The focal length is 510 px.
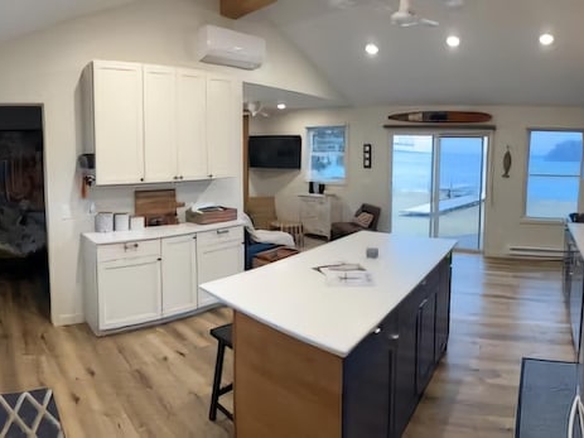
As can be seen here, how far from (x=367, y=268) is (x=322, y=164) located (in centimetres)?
628

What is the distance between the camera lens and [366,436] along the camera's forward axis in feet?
7.36

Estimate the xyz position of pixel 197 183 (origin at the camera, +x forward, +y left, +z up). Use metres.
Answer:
(5.35, 1.00, 0.37)

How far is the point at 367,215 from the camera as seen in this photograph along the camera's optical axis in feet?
27.7

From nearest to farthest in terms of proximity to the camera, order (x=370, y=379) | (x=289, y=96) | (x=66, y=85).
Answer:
(x=370, y=379) → (x=66, y=85) → (x=289, y=96)

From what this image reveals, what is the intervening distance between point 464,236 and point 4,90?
6733 millimetres

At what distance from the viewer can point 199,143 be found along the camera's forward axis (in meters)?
4.97

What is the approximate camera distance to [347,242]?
13.0 ft

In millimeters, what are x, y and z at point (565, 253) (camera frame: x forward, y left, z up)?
(5500, -2911, -362)

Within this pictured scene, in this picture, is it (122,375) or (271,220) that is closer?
(122,375)

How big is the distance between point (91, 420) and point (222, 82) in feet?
11.1

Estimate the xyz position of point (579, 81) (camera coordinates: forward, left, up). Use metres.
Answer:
(6.42, -3.57, 1.71)

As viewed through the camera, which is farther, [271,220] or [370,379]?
[271,220]

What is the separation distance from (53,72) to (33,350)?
2.31 metres

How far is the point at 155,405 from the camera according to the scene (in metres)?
3.17

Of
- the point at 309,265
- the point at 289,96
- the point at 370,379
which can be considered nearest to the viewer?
the point at 370,379

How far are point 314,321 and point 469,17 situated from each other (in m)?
4.55

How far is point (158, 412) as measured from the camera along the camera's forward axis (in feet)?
10.2

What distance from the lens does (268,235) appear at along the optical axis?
20.1 ft

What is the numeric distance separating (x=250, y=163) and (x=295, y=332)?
7880 millimetres

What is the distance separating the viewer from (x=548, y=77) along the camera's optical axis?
6474mm

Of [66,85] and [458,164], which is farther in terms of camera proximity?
[458,164]

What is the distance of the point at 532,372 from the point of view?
3563mm
